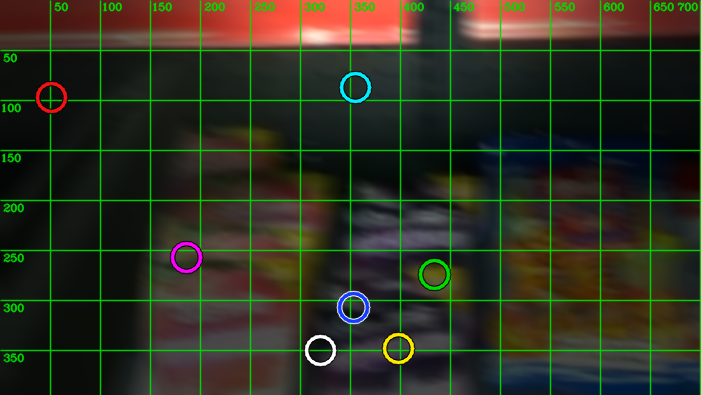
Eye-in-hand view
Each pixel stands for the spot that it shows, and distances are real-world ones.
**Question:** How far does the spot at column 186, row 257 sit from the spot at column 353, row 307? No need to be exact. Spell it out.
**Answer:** Fourteen centimetres

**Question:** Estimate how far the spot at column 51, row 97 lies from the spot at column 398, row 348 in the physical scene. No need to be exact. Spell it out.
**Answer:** Thirty-six centimetres

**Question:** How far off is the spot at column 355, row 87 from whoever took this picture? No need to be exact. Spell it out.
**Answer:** Sixty-eight centimetres

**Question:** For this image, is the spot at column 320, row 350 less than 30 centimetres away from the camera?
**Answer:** No

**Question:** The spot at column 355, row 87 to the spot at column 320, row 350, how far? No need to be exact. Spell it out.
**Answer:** Twenty-two centimetres

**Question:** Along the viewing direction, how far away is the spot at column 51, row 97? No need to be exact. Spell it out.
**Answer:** Seventy centimetres

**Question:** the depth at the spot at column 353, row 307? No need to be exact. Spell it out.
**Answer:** Sixty-three centimetres

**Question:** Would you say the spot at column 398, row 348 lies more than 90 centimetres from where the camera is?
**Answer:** No

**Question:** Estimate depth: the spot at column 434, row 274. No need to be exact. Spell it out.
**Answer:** Sixty-four centimetres

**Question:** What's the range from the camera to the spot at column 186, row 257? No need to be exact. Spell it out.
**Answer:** Sixty-five centimetres

